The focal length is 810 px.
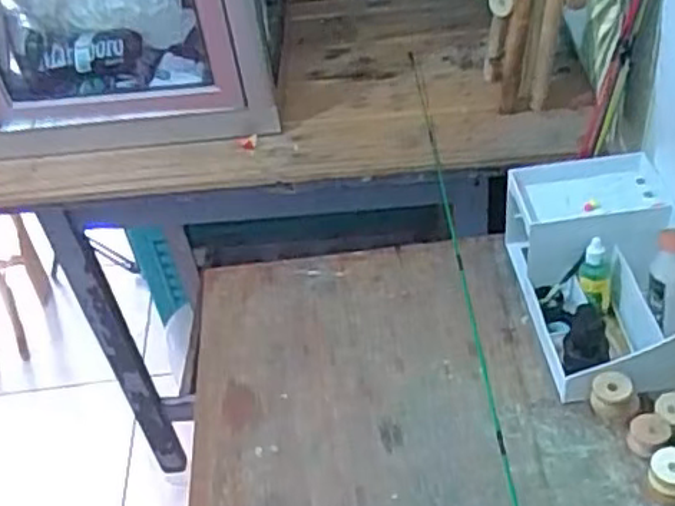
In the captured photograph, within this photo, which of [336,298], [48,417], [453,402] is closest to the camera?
[453,402]

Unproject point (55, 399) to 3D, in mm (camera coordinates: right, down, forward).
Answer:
(-615, 322, 1762)

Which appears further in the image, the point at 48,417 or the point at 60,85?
the point at 48,417

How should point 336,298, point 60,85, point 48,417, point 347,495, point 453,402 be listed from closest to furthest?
point 347,495 < point 453,402 < point 336,298 < point 60,85 < point 48,417

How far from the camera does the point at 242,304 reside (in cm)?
86.6

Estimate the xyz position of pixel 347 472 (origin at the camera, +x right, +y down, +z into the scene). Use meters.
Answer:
(0.009, 0.194, 0.698)

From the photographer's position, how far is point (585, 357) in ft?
2.295

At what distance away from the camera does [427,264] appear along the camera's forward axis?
2.896 feet

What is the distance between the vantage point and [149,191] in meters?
0.902

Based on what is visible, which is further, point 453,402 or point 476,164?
point 476,164

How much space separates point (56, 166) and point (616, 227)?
601mm

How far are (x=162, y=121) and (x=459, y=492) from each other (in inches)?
20.61

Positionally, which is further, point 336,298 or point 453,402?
point 336,298

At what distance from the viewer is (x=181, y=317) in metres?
1.615

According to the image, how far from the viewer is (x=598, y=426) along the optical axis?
702mm

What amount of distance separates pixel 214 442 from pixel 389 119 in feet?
1.379

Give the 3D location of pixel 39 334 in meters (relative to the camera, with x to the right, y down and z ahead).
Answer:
(-0.670, 0.188, 1.833)

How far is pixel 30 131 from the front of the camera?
91.9 centimetres

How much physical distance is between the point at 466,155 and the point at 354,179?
12.6 cm

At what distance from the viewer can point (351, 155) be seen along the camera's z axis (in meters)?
0.913

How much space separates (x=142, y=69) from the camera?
2.946 feet

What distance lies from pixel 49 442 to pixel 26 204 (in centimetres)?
103.5

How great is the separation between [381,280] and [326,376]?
14.0cm
